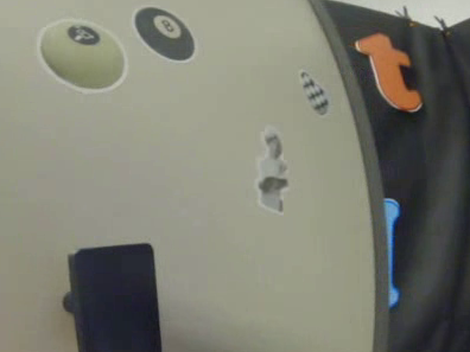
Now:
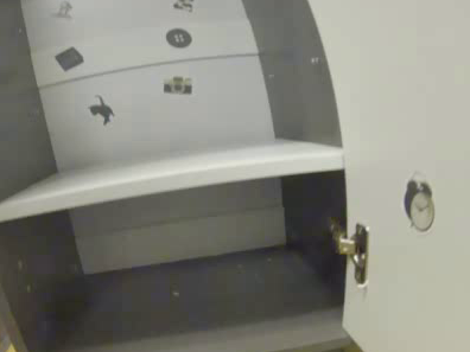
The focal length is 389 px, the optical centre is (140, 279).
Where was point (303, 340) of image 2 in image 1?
out of view
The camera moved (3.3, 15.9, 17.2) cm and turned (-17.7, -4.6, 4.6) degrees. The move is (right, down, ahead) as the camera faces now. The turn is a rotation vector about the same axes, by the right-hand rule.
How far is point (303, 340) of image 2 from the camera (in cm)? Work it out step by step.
Match in image 1: out of view, so can't triangulate
Estimated depth ≈ 35.8 cm
